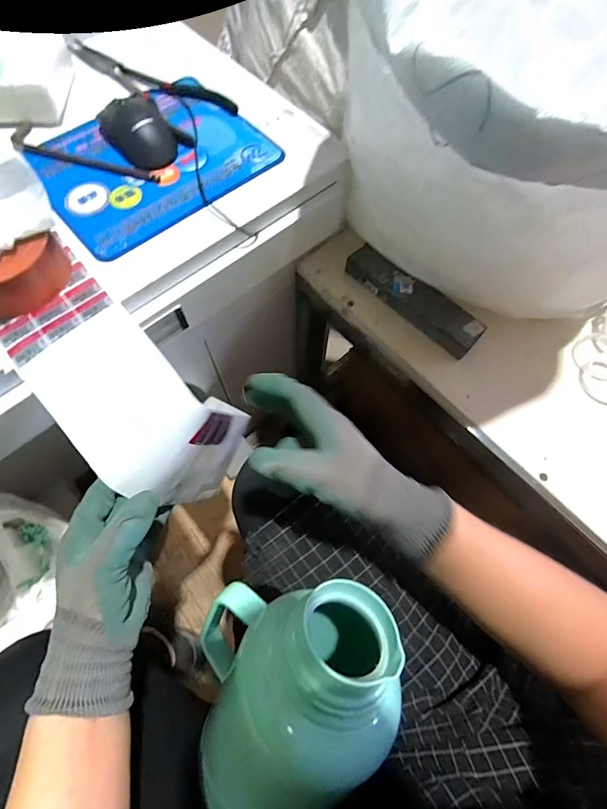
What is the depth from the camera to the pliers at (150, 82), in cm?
51.5
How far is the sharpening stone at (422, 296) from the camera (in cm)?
51.9
